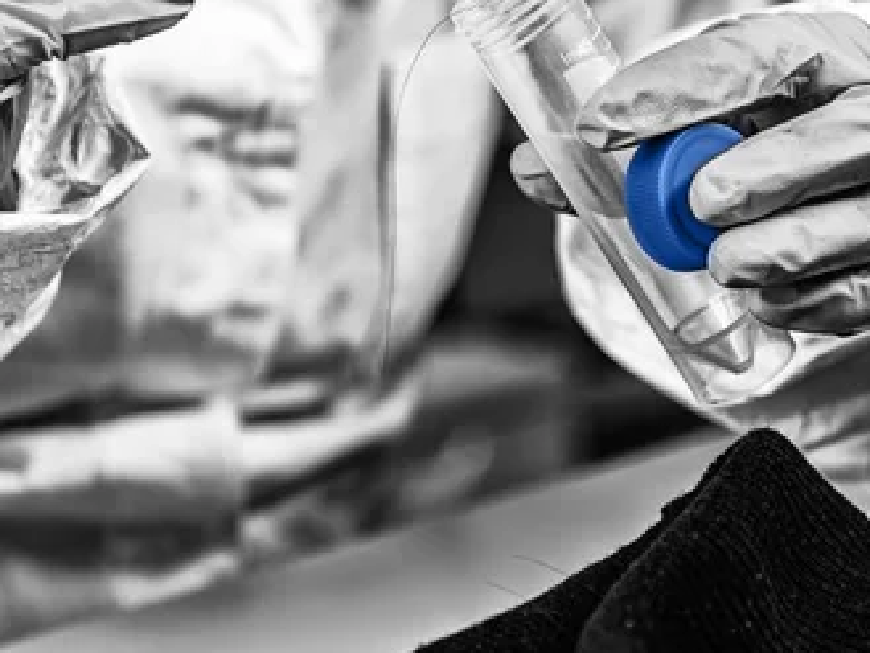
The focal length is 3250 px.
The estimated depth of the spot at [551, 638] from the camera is 69 cm.
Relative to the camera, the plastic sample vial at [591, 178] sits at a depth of 76 cm.
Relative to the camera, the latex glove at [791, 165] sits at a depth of 76 cm.
